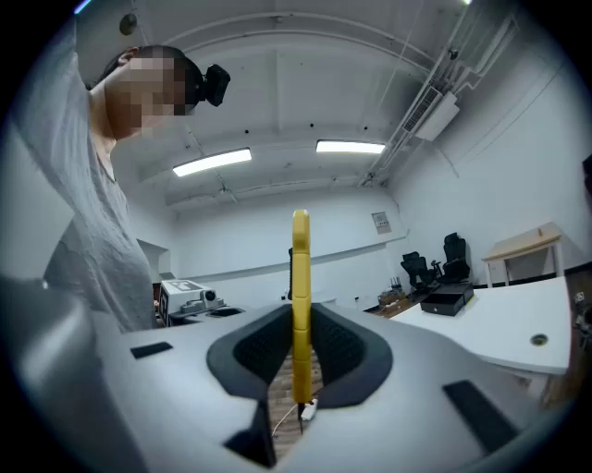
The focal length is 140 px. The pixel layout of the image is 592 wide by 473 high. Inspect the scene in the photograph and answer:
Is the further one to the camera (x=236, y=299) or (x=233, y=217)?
(x=233, y=217)

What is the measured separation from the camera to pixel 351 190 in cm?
335.3

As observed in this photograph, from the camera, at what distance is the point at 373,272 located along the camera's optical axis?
2.896 m

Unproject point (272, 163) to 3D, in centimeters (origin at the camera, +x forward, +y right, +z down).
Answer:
(250.6, -54.3, -137.4)

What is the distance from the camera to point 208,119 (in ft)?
4.848

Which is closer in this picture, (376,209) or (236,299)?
(236,299)

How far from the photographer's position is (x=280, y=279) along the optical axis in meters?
2.735

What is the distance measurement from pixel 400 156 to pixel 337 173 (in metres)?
1.617

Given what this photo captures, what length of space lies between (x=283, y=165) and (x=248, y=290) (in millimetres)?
2619

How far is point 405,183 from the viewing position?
279.8 centimetres

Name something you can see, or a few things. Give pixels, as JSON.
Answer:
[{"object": "yellow utility knife", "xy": [300, 304]}]

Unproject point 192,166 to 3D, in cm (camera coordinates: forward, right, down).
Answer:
(160.5, -154.8, -97.0)

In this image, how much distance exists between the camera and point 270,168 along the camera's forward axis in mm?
2624

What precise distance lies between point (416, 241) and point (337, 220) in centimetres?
204.5

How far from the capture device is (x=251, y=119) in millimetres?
1698

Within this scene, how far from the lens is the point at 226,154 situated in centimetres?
160.9

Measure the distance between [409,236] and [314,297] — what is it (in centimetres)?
279.5

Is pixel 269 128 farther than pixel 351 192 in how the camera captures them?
No
